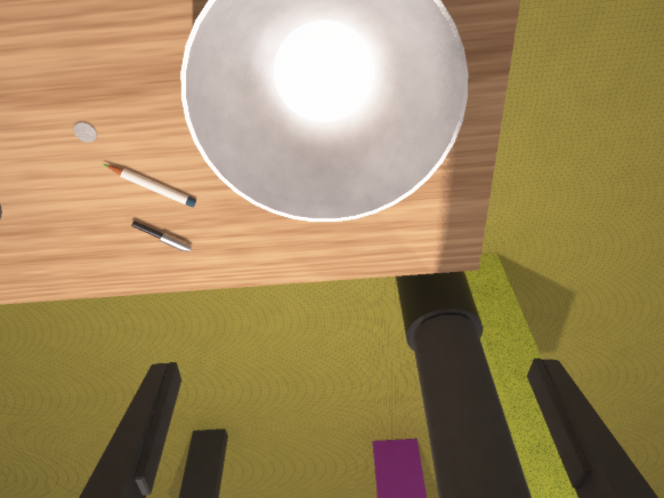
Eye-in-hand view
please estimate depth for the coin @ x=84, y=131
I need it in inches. 16.3 inches
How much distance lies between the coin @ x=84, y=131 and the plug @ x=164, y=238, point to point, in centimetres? 12.1 centimetres
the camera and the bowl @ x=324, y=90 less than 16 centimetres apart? no
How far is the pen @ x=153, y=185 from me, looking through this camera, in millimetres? 445 millimetres
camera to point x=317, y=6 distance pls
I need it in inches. 13.8 inches
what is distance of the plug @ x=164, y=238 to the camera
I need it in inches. 19.0 inches
